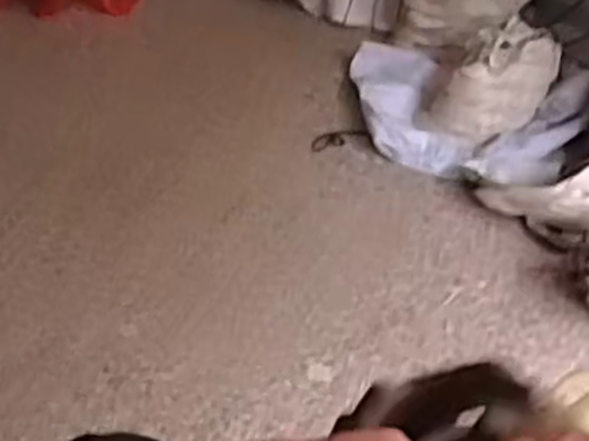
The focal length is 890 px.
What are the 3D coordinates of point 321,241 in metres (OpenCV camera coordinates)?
(0.037, 0.032, 1.324)

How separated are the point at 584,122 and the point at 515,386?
4.182 feet

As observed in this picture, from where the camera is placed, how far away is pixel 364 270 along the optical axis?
4.243ft

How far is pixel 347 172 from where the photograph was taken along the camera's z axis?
57.35 inches

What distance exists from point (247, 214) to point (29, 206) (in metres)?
0.325

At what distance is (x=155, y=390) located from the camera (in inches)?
41.50

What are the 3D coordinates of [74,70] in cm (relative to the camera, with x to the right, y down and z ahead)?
(-38.9, -26.6, 154.9)

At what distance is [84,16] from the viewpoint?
66.53 inches

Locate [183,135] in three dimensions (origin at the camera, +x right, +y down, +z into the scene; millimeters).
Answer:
(-184, -140, 1468)

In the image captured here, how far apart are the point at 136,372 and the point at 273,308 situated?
219mm

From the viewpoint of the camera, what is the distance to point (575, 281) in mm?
1327

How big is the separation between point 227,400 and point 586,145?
2.901ft

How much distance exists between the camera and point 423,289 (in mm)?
1284

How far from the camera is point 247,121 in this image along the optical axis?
60.03 inches

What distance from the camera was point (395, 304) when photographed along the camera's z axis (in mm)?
1249

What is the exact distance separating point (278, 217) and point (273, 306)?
0.192 metres

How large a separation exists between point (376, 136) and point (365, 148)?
26 mm

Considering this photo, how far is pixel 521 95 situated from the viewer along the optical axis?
159.2 cm
